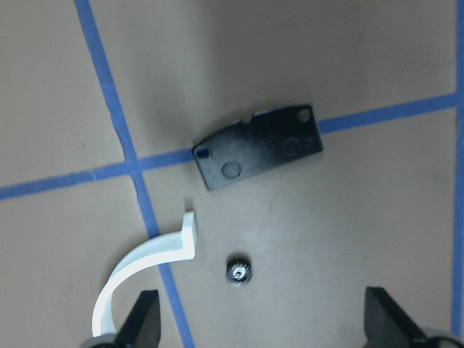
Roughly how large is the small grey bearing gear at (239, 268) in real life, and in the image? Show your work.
Actual span ≈ 2.4 cm
Edges: (239, 257), (239, 286)
Apparent span = 286 - 257 = 29 px
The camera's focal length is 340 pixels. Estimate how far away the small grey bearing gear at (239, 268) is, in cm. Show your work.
Depth = focal length × actual span / apparent span = 340 × 2.4 / 29 = 28.1 cm
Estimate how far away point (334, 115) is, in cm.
24.0
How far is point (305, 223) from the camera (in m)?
0.269
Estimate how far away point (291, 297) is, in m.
0.293
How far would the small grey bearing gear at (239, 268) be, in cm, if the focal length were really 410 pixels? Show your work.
Depth = focal length × actual span / apparent span = 410 × 2.4 / 29 = 33.9 cm
